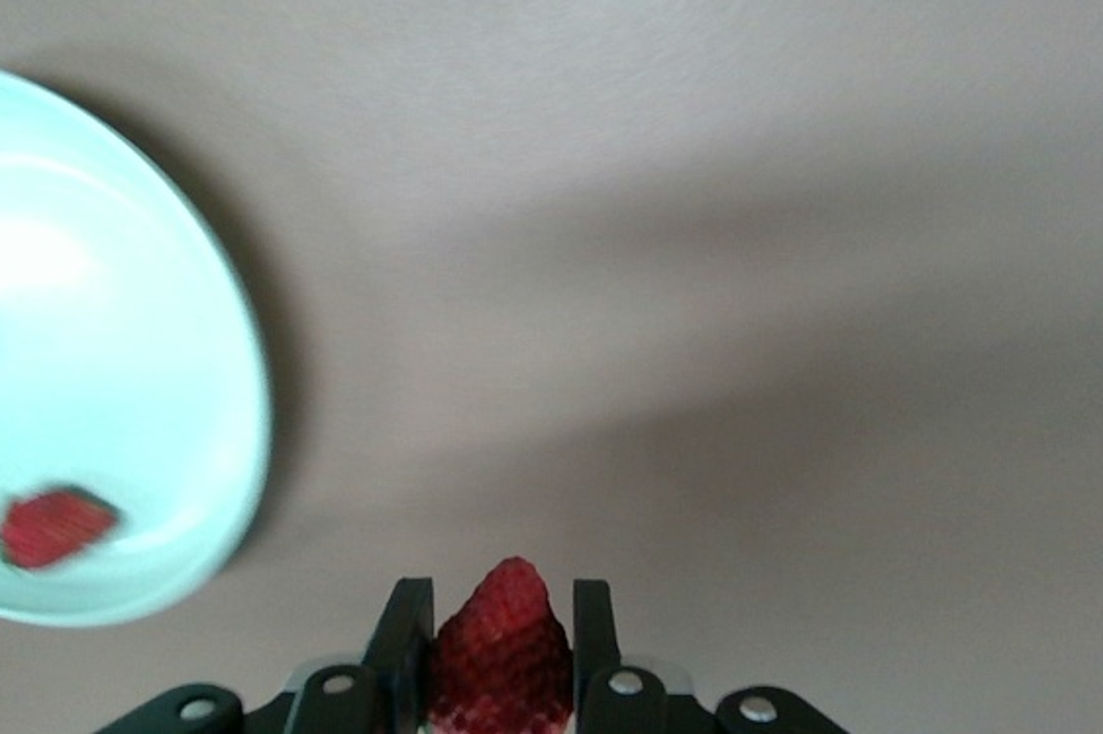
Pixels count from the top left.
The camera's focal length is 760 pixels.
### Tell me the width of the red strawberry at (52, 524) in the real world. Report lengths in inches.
Approximately 1.0 in

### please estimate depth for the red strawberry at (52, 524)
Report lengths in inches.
Approximately 10.9 in

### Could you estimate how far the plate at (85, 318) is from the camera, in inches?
Approximately 10.5 in

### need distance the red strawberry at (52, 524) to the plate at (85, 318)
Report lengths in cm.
Approximately 7.8 cm

